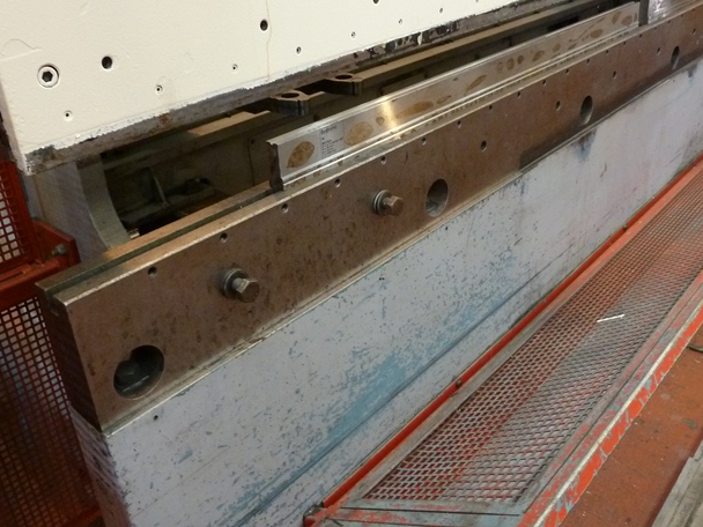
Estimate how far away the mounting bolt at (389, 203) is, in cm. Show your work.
Endpoints: (371, 203), (403, 202)
True span: about 5.2 cm
Span in pixels = sqrt((403 - 371)^2 + (203 - 202)^2) = 32 px
Focal length: about 670 px
Depth = focal length * true span / span in pixels = 670 * 5.2 / 32 = 108.9 cm
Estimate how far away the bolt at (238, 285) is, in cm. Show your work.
Endpoints: (221, 285), (260, 285)
True span: about 5.1 cm
Span in pixels = 260 - 221 = 39 px
Depth = focal length * true span / span in pixels = 670 * 5.1 / 39 = 87.6 cm
